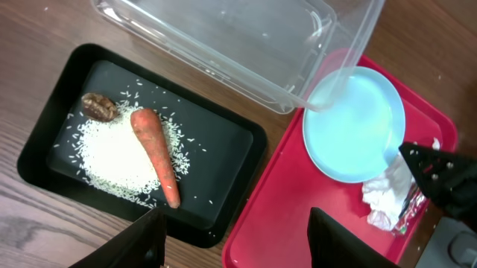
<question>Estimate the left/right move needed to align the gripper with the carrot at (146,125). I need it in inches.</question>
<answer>4.6 in left</answer>
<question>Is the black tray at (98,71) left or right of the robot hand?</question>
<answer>left</answer>
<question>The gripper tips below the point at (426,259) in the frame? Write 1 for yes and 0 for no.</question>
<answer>0</answer>
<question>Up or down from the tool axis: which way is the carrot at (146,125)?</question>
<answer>down</answer>
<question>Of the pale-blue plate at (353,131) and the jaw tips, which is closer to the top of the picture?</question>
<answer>the pale-blue plate at (353,131)</answer>
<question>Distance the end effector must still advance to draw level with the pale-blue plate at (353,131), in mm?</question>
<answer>291 mm</answer>
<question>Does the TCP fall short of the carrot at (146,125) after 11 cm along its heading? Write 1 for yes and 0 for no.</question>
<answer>1</answer>
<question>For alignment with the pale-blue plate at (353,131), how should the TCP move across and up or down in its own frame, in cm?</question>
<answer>19.0 cm right, 9.9 cm down</answer>
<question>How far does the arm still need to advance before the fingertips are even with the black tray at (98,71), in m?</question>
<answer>0.258 m</answer>
